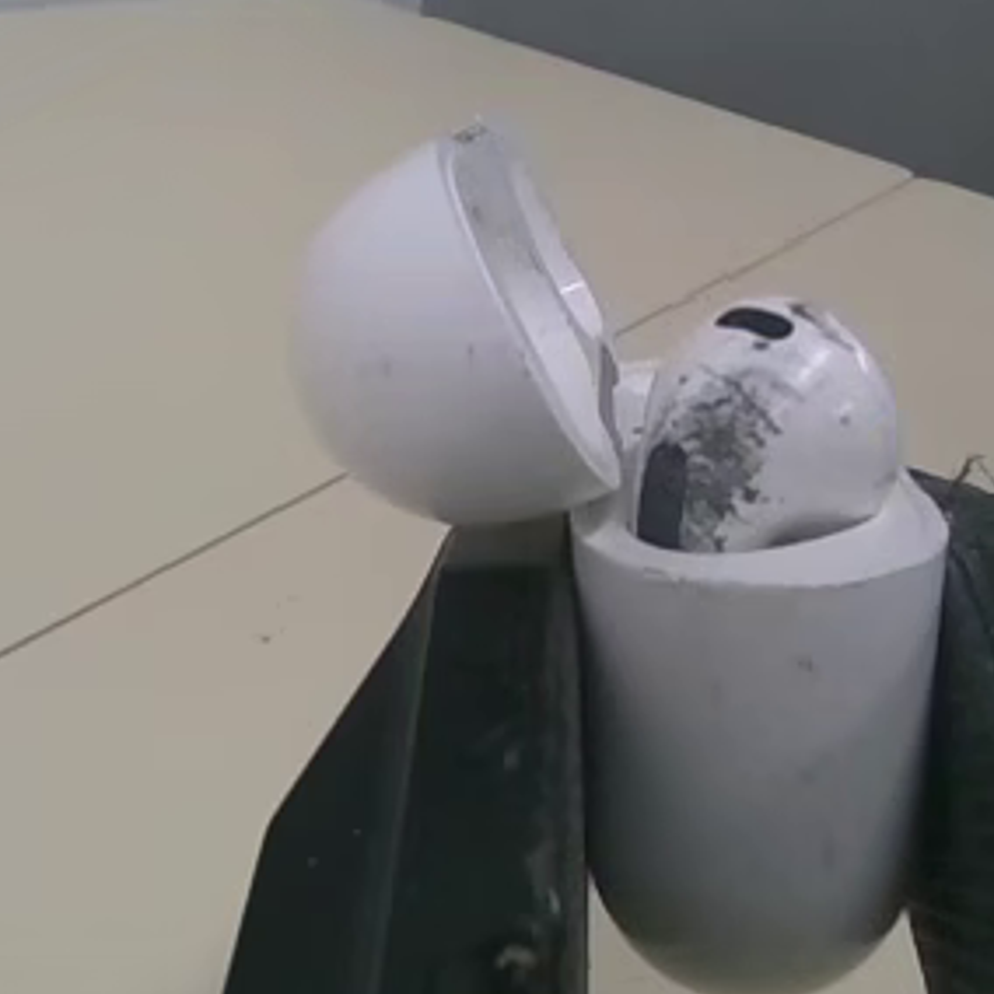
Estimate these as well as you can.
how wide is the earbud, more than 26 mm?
no
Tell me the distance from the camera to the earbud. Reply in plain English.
The depth is 72 mm.
